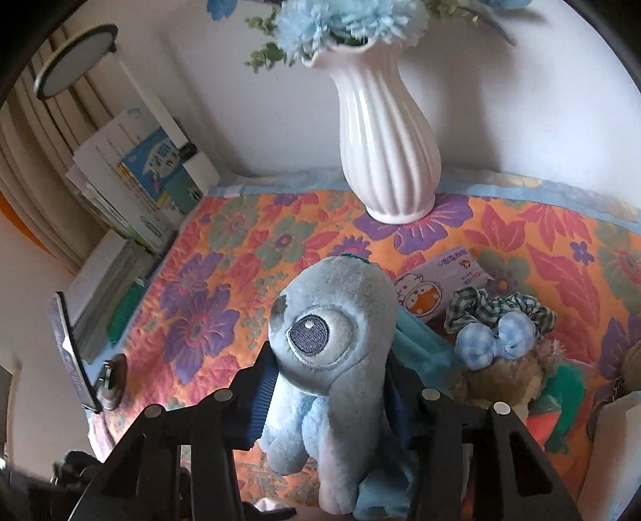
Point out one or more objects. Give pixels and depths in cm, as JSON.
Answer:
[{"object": "blue plush", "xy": [333, 345], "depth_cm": 9.3}]

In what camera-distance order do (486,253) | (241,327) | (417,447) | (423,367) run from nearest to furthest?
(417,447)
(423,367)
(486,253)
(241,327)

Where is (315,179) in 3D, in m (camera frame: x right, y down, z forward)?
(-0.011, -0.161, 0.356)

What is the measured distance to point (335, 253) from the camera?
0.25m

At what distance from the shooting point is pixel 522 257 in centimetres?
16.8

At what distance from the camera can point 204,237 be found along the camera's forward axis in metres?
0.36

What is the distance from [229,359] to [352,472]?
0.18 meters

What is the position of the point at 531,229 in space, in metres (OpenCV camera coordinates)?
(0.207, -0.054, 0.177)

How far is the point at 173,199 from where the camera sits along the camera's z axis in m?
0.41

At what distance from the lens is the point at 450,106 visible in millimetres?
212

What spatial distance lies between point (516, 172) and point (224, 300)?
0.41 metres

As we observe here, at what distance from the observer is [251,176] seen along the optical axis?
18.15 inches

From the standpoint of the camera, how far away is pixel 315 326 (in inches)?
3.84

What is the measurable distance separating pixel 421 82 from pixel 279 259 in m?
0.28

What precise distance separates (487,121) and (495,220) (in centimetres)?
13.6

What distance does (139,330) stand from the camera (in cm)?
30.1

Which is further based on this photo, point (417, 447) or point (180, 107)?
point (180, 107)

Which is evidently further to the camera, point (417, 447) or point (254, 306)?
point (254, 306)
